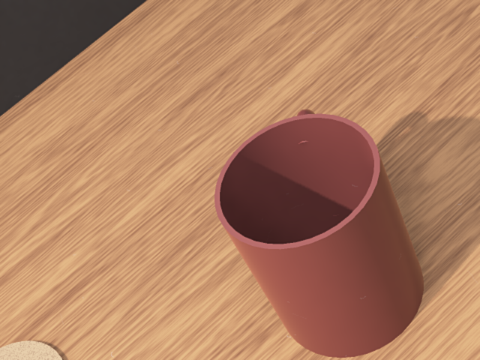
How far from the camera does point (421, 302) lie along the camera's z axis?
1.672 ft

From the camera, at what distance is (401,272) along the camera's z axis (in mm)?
477

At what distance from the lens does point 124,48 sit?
2.570ft

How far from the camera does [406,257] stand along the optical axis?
48.0cm

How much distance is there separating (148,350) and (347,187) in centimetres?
16.7

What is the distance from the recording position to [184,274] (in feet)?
1.93

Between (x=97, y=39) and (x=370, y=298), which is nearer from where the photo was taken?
(x=370, y=298)

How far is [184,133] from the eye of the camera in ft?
2.23

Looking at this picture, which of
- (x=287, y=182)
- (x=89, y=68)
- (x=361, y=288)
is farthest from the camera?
(x=89, y=68)

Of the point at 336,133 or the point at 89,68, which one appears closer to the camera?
the point at 336,133

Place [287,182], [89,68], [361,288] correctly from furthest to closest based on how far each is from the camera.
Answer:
[89,68] → [287,182] → [361,288]

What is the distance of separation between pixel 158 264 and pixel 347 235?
208 millimetres

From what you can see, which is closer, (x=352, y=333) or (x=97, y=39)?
(x=352, y=333)

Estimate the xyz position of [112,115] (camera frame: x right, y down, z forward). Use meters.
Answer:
(-0.106, -0.054, 0.727)

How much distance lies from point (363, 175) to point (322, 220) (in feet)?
0.19

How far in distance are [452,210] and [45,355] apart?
0.28m

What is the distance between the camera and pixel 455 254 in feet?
1.71

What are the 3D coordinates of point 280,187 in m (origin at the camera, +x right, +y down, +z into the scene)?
(0.024, 0.005, 0.515)

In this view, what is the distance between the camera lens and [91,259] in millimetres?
628

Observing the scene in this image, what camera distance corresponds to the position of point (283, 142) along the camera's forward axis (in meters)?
0.49

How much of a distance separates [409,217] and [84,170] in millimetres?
275

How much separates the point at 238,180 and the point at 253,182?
0.01 m

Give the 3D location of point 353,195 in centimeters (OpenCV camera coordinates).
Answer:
(6.9, 0.9, 52.4)
